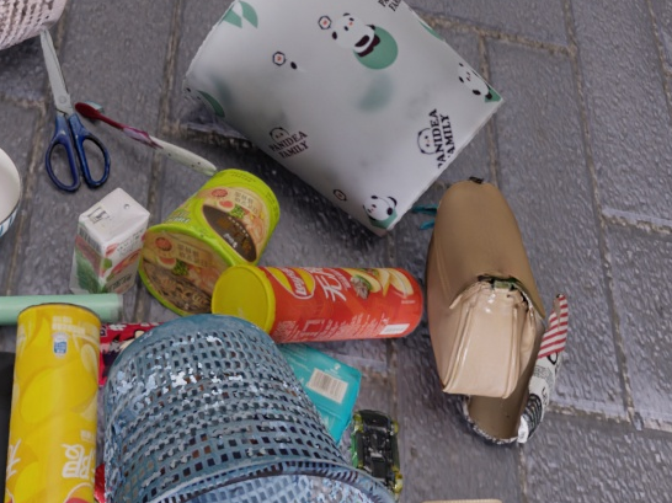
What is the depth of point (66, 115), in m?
1.125
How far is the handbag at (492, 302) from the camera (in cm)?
105.5
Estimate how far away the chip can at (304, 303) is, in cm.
102.5
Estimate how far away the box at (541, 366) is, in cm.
109.1
